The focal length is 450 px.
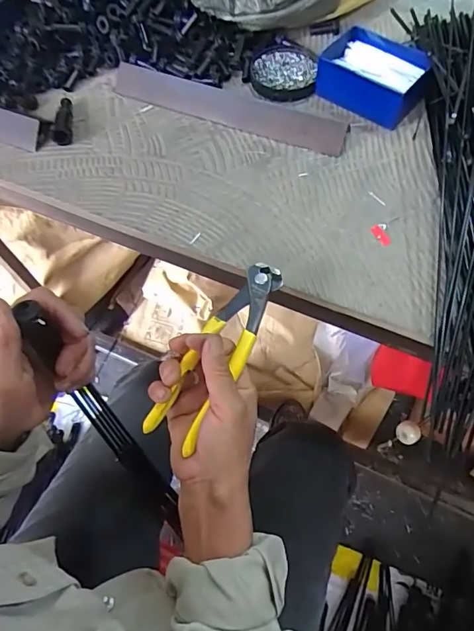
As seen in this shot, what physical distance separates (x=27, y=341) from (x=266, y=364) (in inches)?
35.01

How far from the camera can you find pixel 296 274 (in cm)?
42.3

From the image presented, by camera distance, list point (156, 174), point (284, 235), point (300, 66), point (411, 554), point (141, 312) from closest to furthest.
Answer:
point (284, 235) < point (156, 174) < point (300, 66) < point (411, 554) < point (141, 312)

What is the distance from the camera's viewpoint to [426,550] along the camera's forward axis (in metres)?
1.011

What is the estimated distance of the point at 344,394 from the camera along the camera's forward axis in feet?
3.586

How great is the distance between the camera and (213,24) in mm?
565

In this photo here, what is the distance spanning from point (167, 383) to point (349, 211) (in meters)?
0.257

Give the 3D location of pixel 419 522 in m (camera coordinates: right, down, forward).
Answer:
(0.422, 0.478, 1.037)

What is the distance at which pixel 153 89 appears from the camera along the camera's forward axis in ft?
1.791

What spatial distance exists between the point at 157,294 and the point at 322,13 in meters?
0.735

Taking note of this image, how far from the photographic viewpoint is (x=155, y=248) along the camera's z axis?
478 millimetres

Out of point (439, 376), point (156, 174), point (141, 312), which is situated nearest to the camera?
point (439, 376)

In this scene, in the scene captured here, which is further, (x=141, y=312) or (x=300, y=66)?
(x=141, y=312)

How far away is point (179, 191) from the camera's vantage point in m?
0.480

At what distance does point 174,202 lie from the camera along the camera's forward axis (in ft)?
1.549

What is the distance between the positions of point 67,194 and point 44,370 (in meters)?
0.231

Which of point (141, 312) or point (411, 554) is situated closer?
point (411, 554)

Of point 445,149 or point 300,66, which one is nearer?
point 445,149

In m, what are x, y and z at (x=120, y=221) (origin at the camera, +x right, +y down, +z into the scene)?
(-0.119, -0.096, 0.460)

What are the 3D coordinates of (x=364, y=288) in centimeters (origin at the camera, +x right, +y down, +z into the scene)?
(11.7, -2.5, 41.2)

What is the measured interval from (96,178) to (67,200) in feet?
0.142

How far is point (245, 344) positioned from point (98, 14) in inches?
19.74

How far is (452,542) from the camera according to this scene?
1.011 metres
